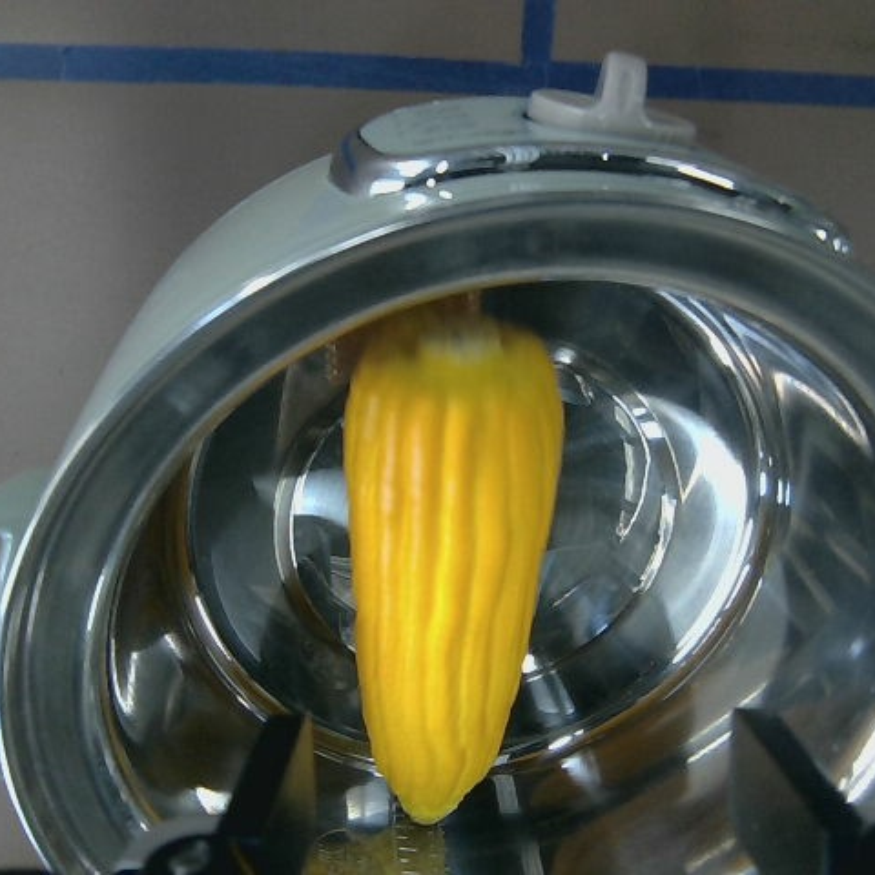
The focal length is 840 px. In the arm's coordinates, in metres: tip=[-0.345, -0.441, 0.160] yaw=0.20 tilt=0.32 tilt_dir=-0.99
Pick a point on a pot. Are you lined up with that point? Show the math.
Pot: at (786, 536)
Spot straight below the gripper: (470, 581)
Gap right in the picture ≈ 0.104 m
Gap up in the picture ≈ -0.015 m (measured parallel to the ground, though from here the point appears above the landing spot)
Picture right, in the arm's axes = (cos(yaw), sin(yaw)) = (cos(0.20), sin(0.20)) = (0.980, 0.199)
Picture up, in the arm's axes = (-sin(yaw), cos(yaw)) = (-0.199, 0.980)
Move = gap right · picture right + gap up · picture up = 0.104 · (0.980, 0.199) + (-0.015) · (-0.199, 0.980) = (0.105, 0.006) m
Goal = tip + move = (-0.345, -0.441) + (0.105, 0.006) = (-0.240, -0.435) m
Distance to move = √(0.105² + 0.006²) = 0.105 m
Lined up (within 0.02 m)? 0.105 ≥ 0.02, so no
